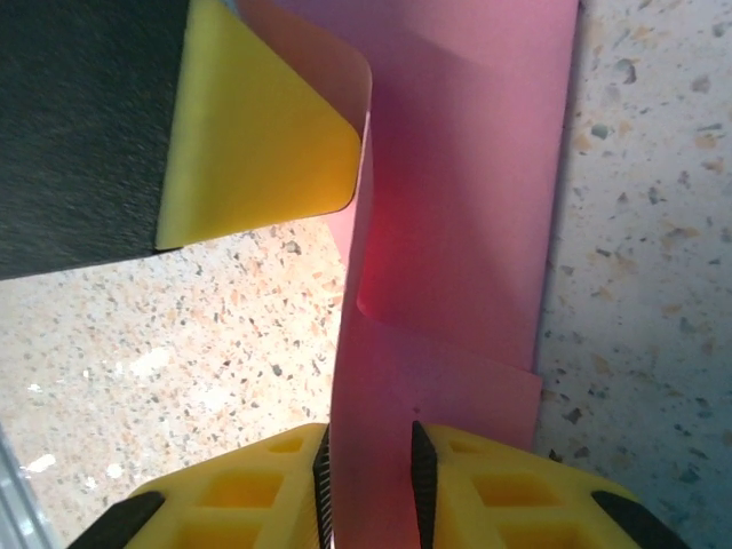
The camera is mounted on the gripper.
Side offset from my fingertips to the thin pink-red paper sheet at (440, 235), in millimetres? right by 15
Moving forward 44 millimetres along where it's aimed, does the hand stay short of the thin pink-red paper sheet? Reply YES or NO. NO
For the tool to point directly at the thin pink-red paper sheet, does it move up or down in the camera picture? up
